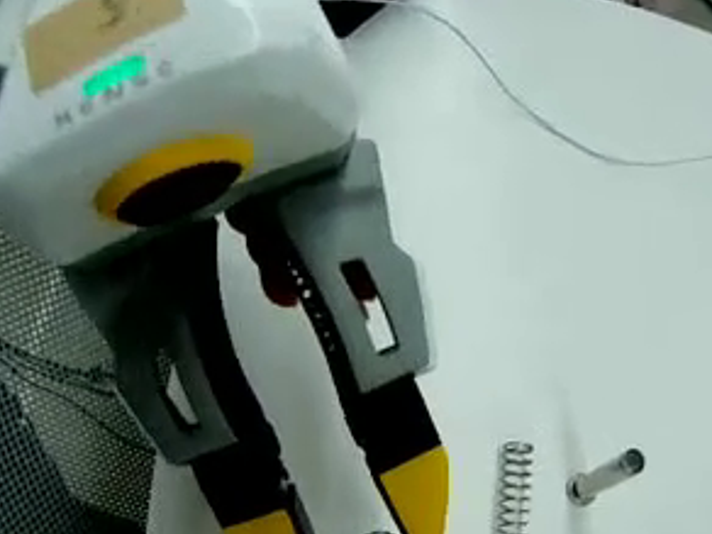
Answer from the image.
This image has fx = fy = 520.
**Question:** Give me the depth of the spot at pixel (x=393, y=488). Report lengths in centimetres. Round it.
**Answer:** 13 centimetres

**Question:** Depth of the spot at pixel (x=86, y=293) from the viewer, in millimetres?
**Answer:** 122 millimetres

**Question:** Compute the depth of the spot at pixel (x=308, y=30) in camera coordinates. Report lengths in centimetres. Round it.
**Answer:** 7 centimetres

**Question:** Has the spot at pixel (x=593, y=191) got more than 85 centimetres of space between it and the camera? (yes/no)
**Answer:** No

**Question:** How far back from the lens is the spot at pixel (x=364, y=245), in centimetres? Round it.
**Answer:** 13 centimetres

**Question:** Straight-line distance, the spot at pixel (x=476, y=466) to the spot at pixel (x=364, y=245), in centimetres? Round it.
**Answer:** 16 centimetres

